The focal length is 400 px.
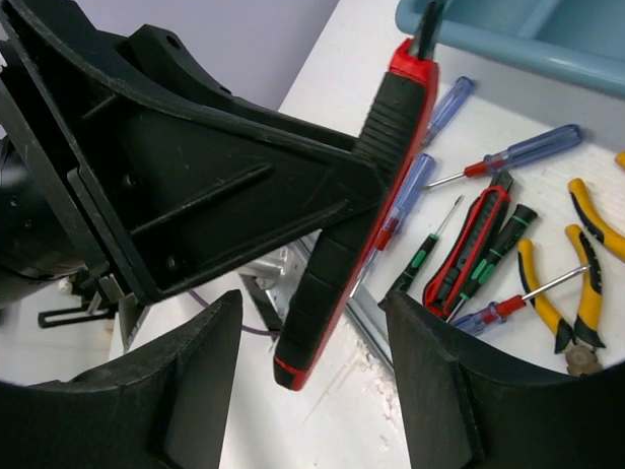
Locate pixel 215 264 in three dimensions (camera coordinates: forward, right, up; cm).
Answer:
(13.3, -3.2, -1.0)

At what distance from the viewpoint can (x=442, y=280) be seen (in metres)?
0.38

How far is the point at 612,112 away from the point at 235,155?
0.34 meters

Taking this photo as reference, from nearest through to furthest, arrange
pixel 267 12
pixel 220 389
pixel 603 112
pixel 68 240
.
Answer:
pixel 220 389 < pixel 68 240 < pixel 603 112 < pixel 267 12

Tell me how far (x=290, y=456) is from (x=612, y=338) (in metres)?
0.38

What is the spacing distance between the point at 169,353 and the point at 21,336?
9.494 ft

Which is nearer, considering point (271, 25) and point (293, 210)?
point (293, 210)

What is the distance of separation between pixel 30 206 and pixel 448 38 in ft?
1.16

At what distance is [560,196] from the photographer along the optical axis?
1.103 ft

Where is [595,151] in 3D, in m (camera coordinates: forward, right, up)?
(0.325, 0.234, 0.069)

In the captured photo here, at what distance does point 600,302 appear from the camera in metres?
0.29

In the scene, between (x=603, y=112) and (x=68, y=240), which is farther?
(x=603, y=112)

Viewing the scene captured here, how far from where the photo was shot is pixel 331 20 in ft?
2.28

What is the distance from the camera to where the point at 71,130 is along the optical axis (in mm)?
121

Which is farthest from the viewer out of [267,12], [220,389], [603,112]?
[267,12]

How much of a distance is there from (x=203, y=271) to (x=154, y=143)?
45mm

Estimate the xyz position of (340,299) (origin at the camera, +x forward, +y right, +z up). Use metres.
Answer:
(0.144, 0.010, -0.024)

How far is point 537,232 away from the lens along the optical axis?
34.3 cm

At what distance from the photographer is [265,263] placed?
0.58 meters

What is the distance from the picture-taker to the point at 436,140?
45.3 cm

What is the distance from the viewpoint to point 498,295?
1.163 feet

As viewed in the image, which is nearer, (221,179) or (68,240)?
(221,179)

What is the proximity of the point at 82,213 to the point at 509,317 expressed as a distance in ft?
1.09
